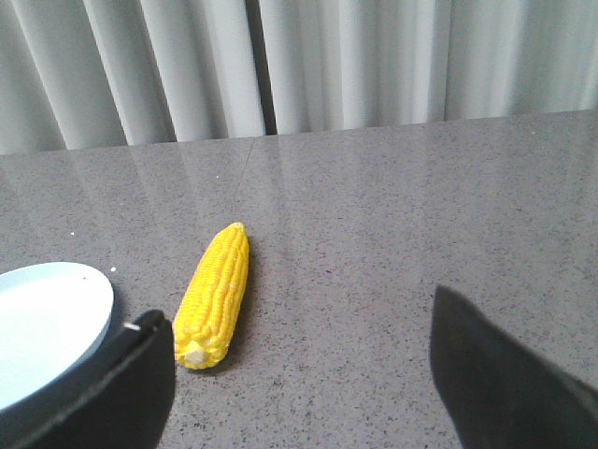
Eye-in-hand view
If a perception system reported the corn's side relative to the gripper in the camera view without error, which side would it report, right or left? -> left
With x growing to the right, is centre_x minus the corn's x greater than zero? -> yes
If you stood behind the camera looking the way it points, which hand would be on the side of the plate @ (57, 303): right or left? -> left
